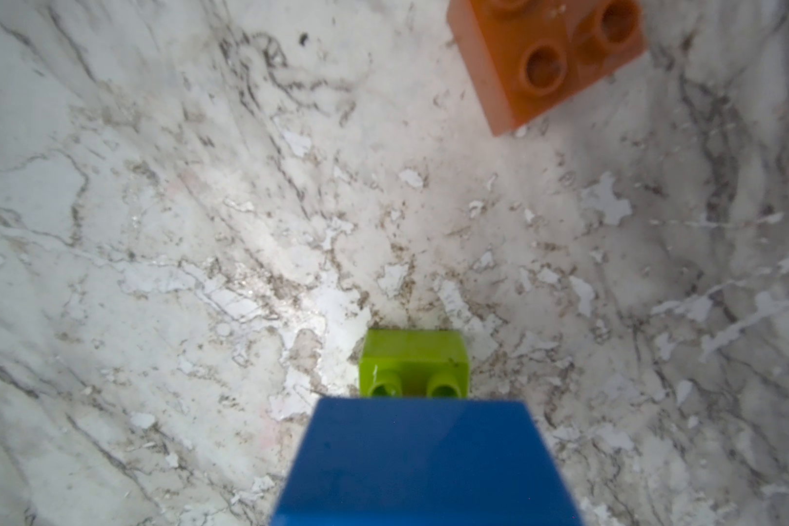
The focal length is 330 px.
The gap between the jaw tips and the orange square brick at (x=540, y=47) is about 10.4 centimetres.
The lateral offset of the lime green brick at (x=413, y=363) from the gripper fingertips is 0.2 centimetres to the right.
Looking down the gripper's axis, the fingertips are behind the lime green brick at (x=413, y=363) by 1.3 centimetres.
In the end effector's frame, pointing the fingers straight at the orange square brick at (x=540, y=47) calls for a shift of 2.7 centimetres to the right and 9.9 centimetres up.
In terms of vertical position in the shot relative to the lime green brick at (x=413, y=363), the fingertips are further down.
